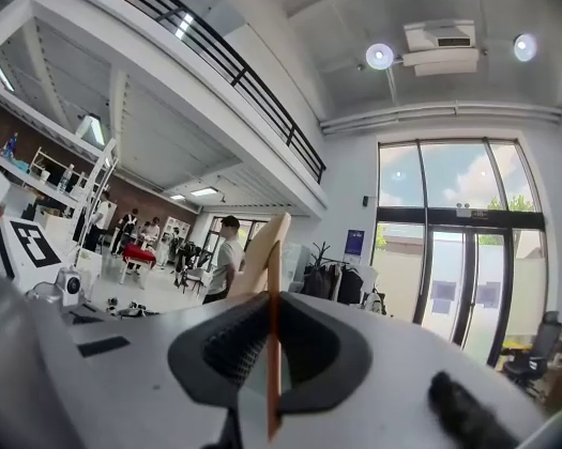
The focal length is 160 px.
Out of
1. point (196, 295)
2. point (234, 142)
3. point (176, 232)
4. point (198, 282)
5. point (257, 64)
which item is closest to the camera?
point (234, 142)

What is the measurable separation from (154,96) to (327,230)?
3595mm

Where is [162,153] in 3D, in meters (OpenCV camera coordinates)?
(-2.524, -1.485, 2.746)

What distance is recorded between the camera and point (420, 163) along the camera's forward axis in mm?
2683

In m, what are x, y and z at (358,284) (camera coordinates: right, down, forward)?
(1.212, 0.962, 2.364)

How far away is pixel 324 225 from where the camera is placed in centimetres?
330.7

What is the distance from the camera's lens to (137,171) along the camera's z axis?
4.161 metres

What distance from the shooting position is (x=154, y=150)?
2.666 m

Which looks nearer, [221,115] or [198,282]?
[221,115]

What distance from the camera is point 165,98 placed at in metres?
1.110

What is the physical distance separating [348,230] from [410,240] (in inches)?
45.90

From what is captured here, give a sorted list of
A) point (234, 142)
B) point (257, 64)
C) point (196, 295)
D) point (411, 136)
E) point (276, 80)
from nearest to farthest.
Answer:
point (234, 142)
point (257, 64)
point (276, 80)
point (411, 136)
point (196, 295)

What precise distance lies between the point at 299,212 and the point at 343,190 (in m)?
1.102

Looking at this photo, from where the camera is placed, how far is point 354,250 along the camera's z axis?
2.780m

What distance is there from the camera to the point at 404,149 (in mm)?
3007

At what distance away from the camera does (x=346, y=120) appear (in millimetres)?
3315

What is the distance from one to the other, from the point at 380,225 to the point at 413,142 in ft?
7.206

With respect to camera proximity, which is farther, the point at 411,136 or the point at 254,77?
the point at 411,136

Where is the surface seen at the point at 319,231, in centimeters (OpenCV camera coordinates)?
(80.3, 14.9, 332.9)

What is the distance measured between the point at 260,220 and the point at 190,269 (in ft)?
8.030

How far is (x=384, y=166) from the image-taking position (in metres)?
3.189

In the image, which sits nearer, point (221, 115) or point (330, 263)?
point (221, 115)

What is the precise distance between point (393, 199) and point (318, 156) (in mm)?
1864
